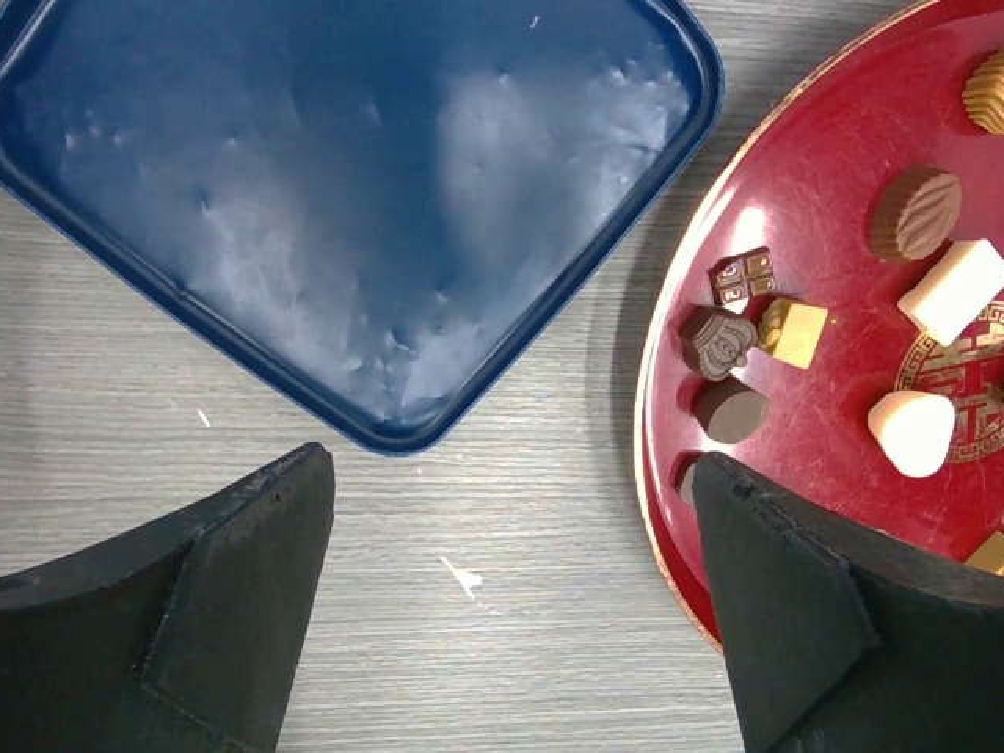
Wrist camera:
Is more or less of the red plate near (x=830, y=173) found on the photo's left half than on its right half?
less
If the red plate near (x=830, y=173) were knocked straight sideways toward the farther of the photo's left and right edges, which edge would it head for, right or left?
left
